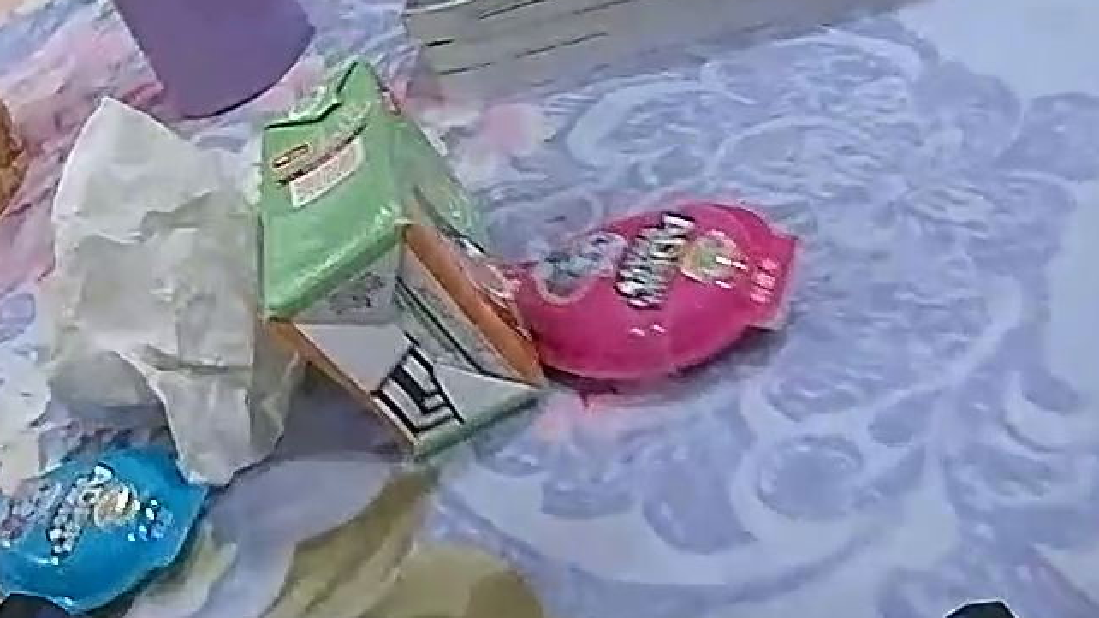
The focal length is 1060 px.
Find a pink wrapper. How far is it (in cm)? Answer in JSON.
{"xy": [658, 288], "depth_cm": 19.5}
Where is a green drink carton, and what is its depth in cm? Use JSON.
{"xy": [384, 245], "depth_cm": 17.8}
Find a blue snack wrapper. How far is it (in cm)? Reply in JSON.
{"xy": [67, 519], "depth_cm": 20.5}
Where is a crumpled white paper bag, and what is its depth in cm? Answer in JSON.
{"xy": [170, 279], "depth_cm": 21.4}
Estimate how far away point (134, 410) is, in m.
0.224
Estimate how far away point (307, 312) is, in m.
0.182
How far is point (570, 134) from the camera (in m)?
0.272
